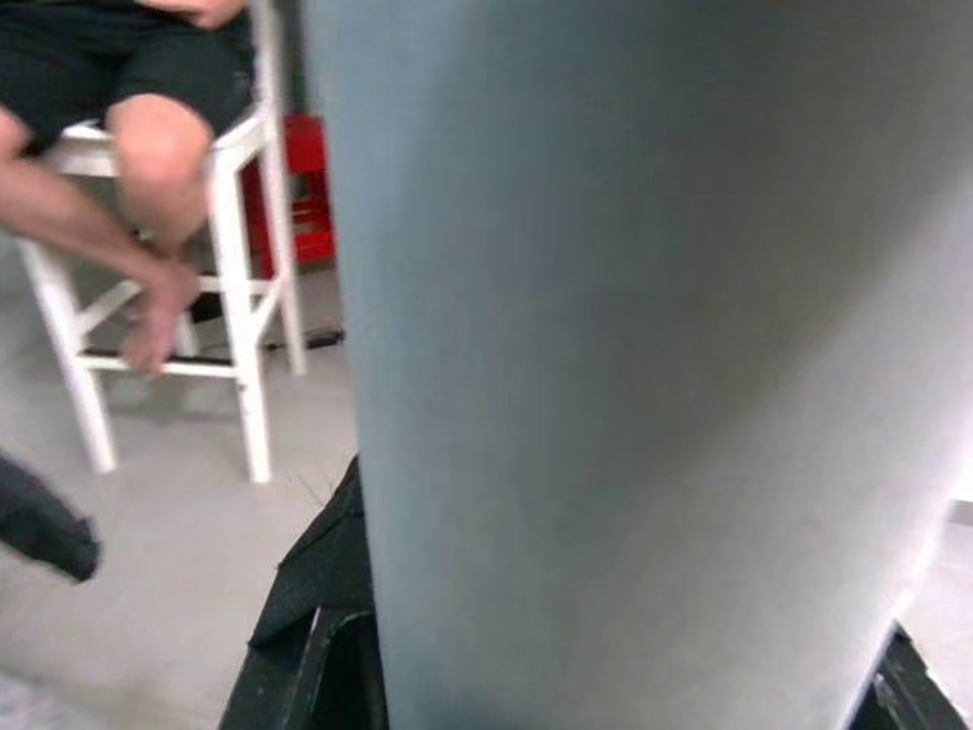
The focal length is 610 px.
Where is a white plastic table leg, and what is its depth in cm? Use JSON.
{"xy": [228, 227], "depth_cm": 93.3}
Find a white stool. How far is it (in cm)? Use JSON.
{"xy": [82, 152], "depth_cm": 86.5}
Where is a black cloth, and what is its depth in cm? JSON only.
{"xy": [76, 57], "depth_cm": 85.6}
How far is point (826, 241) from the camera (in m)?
0.04
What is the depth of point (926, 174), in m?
0.04
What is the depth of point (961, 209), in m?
0.04
